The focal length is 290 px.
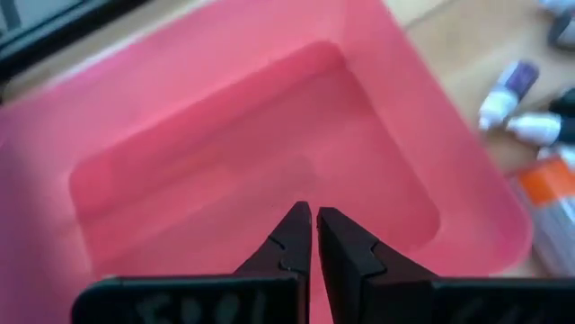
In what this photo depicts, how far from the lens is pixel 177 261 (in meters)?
0.202

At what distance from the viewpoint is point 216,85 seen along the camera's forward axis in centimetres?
22.6

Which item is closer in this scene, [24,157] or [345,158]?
[345,158]

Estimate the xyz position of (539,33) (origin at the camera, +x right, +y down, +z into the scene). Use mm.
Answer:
(174, -92, 201)

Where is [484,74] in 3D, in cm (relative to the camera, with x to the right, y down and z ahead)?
(13.6, -6.3, 20.1)

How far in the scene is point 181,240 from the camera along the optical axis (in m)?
0.205

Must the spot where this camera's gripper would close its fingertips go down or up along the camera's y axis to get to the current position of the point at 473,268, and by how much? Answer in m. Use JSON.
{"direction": "down", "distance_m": 0.044}

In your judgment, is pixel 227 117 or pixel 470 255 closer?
pixel 470 255

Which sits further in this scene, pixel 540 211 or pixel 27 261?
pixel 27 261

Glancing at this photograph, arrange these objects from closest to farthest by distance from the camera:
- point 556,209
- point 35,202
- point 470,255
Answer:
point 556,209, point 470,255, point 35,202

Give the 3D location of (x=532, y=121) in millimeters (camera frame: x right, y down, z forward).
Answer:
(149, -26, 177)

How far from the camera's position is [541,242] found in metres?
0.158

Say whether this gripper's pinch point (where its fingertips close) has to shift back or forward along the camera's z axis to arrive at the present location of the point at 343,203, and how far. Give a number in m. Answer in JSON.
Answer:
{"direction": "forward", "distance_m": 0.086}

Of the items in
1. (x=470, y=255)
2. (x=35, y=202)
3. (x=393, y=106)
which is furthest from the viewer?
(x=35, y=202)

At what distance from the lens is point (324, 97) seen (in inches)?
8.36

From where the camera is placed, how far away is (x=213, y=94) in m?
0.224

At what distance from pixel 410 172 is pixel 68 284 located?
0.836ft

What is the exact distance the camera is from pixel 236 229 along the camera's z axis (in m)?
0.201

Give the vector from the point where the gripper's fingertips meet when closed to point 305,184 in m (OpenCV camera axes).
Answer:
(0.000, -0.005, 0.092)

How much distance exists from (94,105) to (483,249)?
302mm

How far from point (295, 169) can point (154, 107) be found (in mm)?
123

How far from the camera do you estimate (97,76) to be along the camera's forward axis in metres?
0.242

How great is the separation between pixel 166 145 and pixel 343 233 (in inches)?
7.19

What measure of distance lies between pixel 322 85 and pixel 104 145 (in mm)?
177

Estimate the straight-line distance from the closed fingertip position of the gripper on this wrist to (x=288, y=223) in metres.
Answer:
0.027

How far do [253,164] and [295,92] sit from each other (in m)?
0.062

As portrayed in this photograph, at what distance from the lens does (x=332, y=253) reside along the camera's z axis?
0.080m
